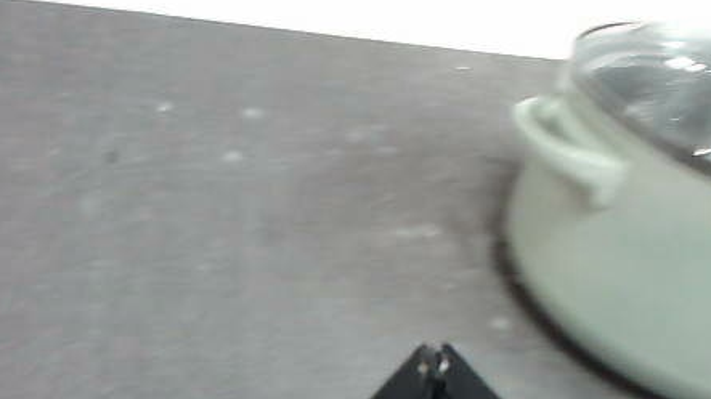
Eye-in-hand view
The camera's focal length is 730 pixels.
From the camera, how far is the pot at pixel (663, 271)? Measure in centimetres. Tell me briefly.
Roughly 34.2 cm from the viewpoint.

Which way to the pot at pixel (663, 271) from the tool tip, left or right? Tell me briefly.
Going by the photo, right.

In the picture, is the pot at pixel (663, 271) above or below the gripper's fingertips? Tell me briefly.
In the picture, the pot at pixel (663, 271) is above the gripper's fingertips.

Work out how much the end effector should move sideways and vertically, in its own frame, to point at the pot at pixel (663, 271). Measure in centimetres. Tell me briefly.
Go 10.8 cm to the right and 7.0 cm down.

